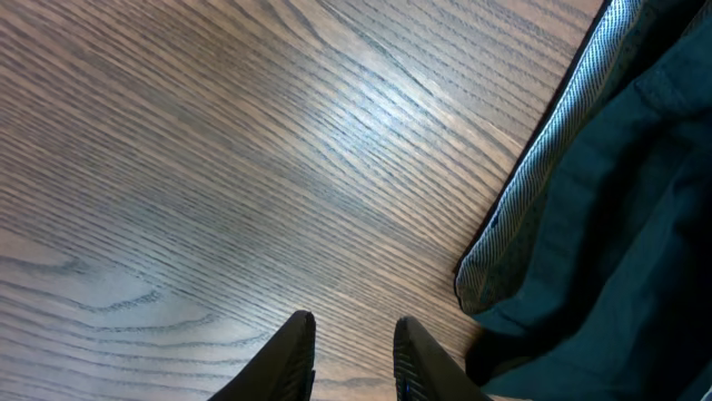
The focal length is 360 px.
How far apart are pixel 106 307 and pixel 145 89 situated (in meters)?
0.110

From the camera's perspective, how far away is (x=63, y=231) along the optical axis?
0.167 metres

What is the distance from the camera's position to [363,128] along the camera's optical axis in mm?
184

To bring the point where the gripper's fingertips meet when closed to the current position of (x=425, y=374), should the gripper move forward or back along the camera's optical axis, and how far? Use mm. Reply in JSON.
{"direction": "back", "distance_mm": 33}

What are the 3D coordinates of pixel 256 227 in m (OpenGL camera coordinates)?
(-0.052, -0.013, -0.186)

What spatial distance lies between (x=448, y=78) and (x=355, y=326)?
14.8 cm

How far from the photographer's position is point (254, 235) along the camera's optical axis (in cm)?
18.6

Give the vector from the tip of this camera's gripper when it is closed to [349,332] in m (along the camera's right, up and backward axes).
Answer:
(-0.004, -0.043, -0.118)

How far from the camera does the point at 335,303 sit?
0.206 meters

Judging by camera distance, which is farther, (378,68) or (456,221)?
(456,221)

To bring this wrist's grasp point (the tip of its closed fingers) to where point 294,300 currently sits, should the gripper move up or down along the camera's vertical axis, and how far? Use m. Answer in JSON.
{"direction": "down", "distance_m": 0.021}

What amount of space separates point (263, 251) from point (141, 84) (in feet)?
0.314

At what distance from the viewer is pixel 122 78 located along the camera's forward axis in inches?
6.17

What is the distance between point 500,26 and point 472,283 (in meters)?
0.143

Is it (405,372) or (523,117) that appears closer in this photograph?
(405,372)

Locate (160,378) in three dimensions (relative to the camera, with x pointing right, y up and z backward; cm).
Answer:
(-10.8, -9.7, -19.6)

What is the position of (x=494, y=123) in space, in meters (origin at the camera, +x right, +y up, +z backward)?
(0.075, 0.043, -0.198)

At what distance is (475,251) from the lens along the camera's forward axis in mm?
212

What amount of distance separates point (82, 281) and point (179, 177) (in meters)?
0.070

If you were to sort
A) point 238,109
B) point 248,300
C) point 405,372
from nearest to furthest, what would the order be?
point 405,372, point 238,109, point 248,300

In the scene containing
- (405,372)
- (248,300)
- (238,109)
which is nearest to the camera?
(405,372)

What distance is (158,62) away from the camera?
158 millimetres

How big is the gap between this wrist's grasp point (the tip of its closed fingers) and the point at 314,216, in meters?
0.101

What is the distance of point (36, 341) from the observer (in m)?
0.177

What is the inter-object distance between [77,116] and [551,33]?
0.772 feet

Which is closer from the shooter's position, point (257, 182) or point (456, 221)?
point (257, 182)

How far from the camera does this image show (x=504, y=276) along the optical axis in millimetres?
205
